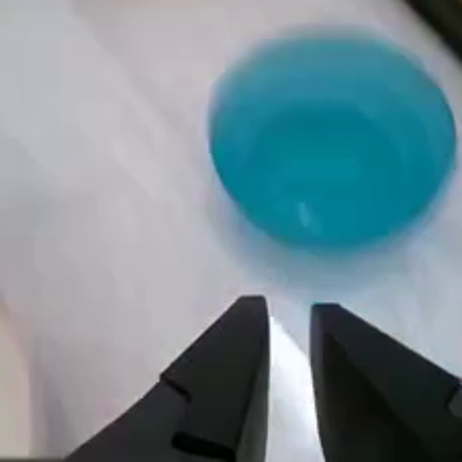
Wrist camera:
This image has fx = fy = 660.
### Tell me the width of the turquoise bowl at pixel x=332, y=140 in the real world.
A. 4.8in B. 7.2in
A

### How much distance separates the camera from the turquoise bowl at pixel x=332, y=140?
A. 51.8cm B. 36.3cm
B

